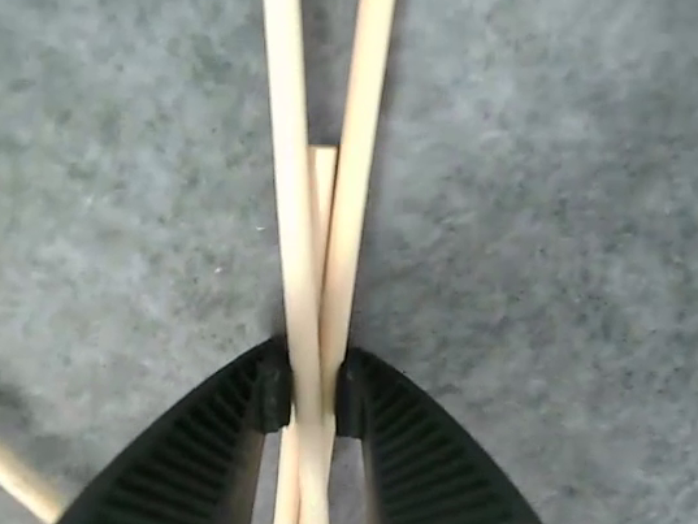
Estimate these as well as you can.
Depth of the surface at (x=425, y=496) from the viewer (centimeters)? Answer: 8.9
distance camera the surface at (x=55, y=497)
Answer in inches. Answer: 5.4
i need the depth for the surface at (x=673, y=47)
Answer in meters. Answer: 0.111
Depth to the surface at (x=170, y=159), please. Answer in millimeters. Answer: 117
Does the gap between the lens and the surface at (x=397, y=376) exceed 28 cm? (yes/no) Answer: no
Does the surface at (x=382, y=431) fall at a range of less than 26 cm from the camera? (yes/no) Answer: yes
